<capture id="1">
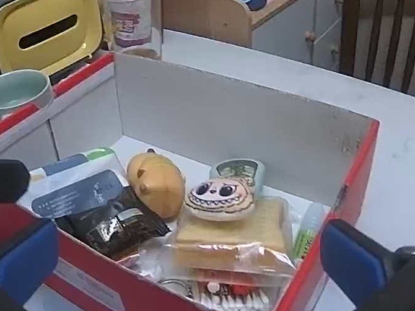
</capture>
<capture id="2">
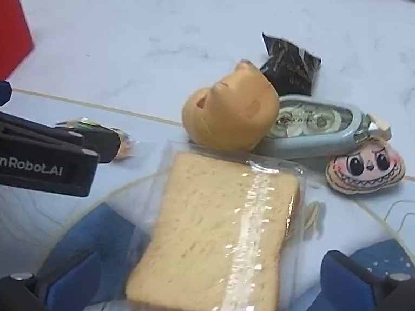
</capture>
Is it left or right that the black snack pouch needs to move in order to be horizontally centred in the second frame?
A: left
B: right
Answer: A
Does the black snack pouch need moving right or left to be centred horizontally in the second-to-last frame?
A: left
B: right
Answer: B
